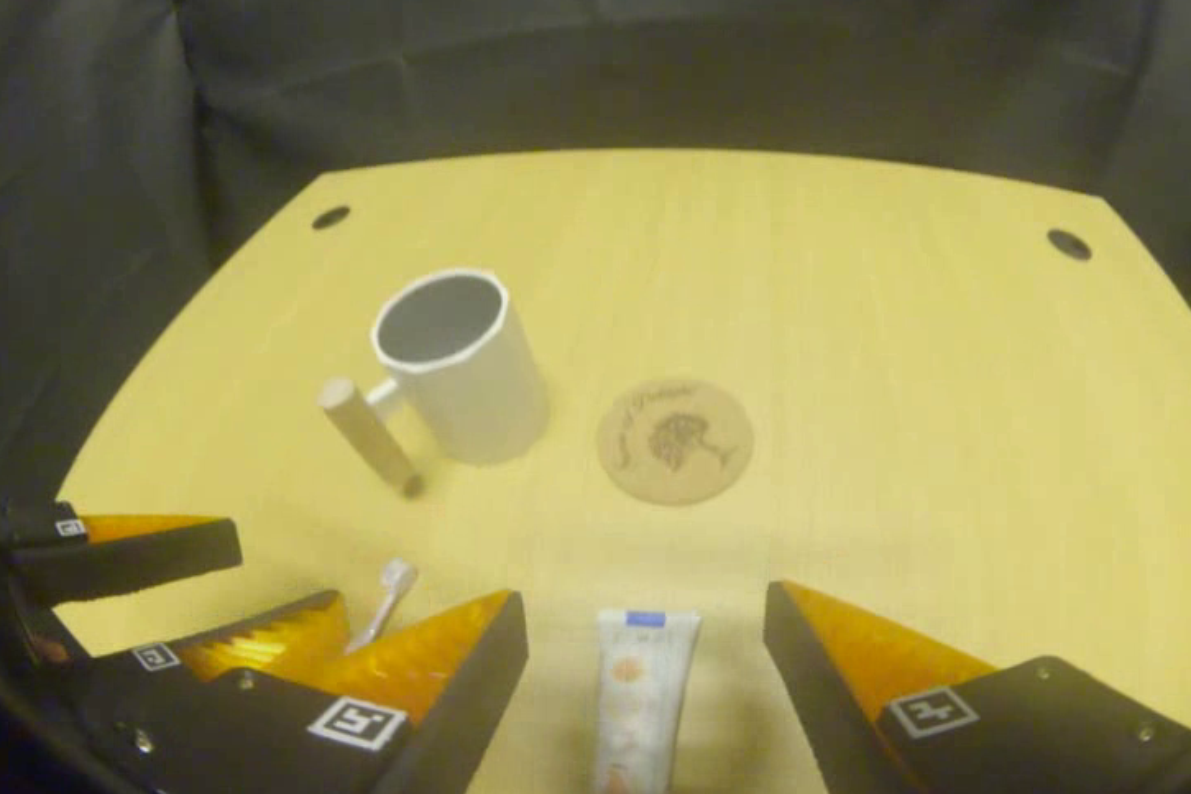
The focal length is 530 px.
> For a two-finger grasp, how wide is the coaster (inches)?
Probably around 3.6 inches.
> how far is it the cup at [446, 334] to the coaster at [672, 436]
Report lengths in inches.
Roughly 6.1 inches.
> I'm trying to tell which is farther from the camera, the white toothpaste tube at [649, 638] or the coaster.
My answer is the coaster.
> what is distance of the cup to the camera
Report lengths in inches.
The cup sits about 12.2 inches away.
